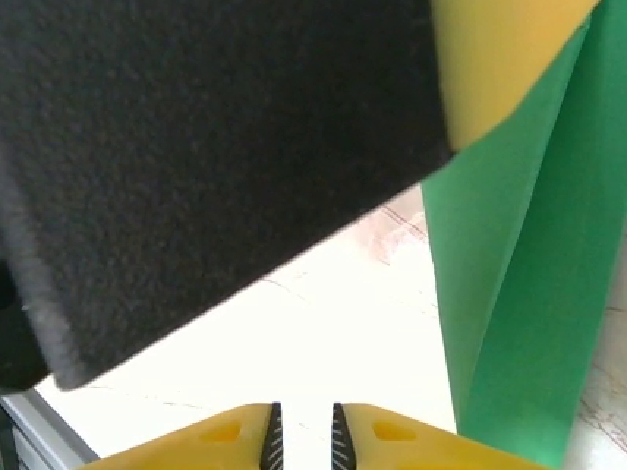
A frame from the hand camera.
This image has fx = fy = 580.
1. I'd like to know which is nearer the camera: point <126, 381> or point <557, 131>.
point <557, 131>
2. How far from the camera would you say point <217, 378> is, in inches? No need to be exact.
7 inches
3. Is point <236, 239> more than 3.9 inches from where the picture was taken?
no
4. Check whether point <424, 435> lies at a greater depth than point <498, 407>.
no
5. From the camera, how far is point <466, 170>, in inches? No need to be exact.
4 inches
